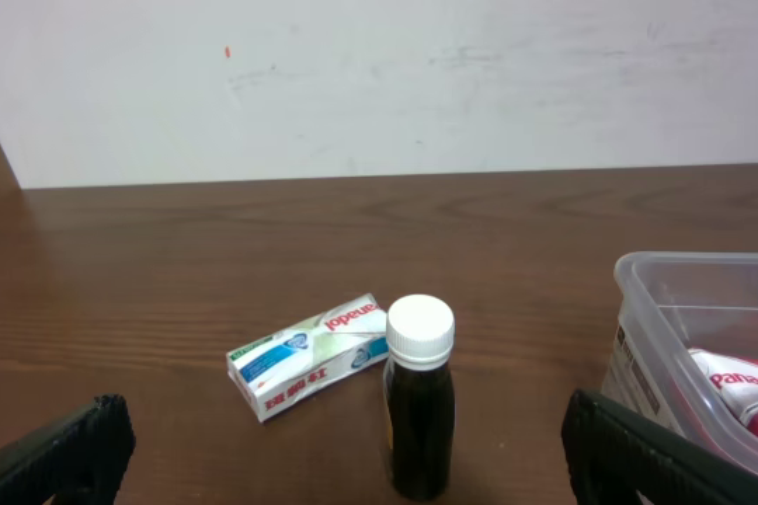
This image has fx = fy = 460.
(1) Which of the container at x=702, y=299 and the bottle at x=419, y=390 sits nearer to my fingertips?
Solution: Closest is the bottle.
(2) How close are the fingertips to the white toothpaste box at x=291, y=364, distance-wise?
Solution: The fingertips are 198 millimeters from the white toothpaste box at x=291, y=364.
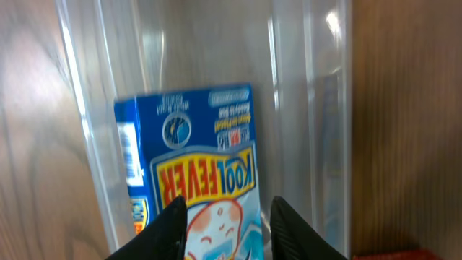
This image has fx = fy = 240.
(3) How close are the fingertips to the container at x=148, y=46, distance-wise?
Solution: The fingertips are 163 millimeters from the container at x=148, y=46.
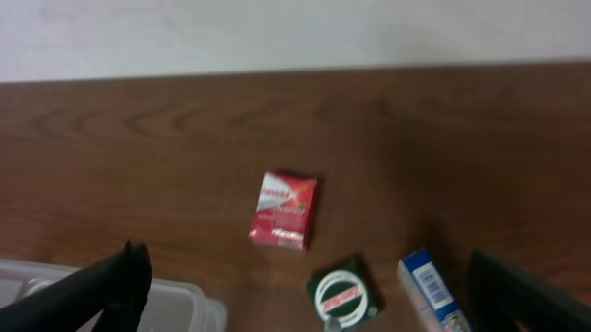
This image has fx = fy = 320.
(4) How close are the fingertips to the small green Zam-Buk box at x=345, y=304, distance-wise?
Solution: The fingertips are 281 millimeters from the small green Zam-Buk box at x=345, y=304.
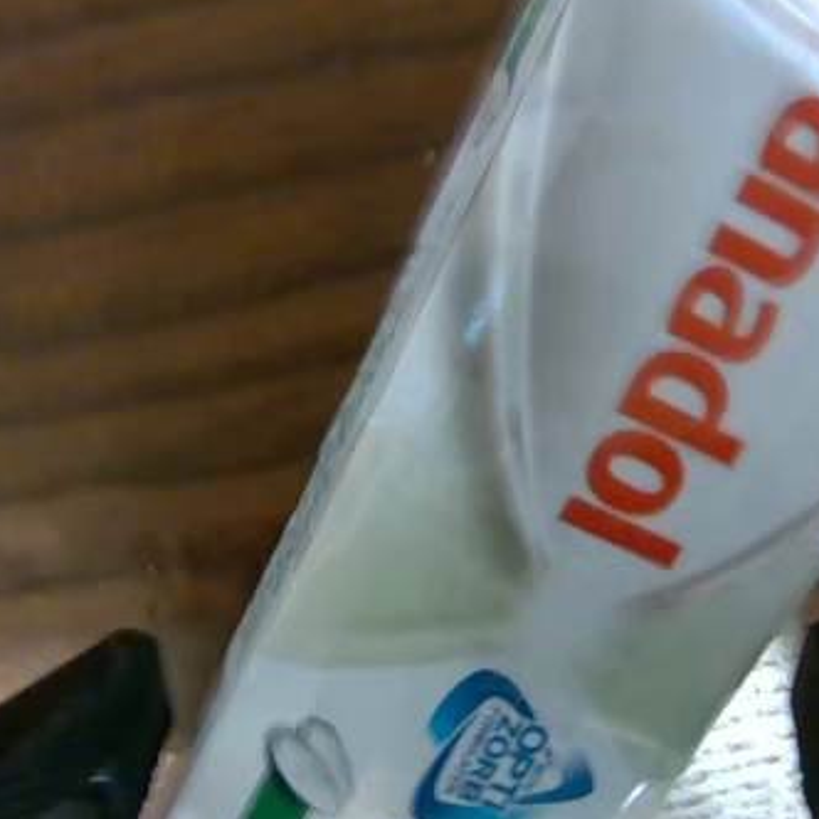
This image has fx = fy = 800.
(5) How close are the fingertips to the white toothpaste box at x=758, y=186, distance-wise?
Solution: The fingertips are 63 millimeters from the white toothpaste box at x=758, y=186.
